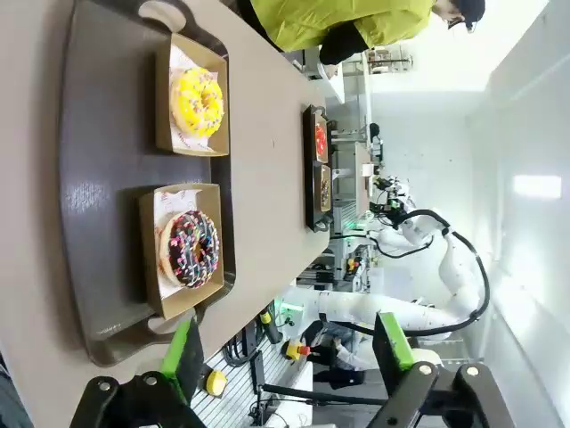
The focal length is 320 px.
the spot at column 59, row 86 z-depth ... 9 in
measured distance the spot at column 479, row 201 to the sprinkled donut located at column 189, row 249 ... 187 in
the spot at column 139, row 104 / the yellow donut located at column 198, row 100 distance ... 3 in
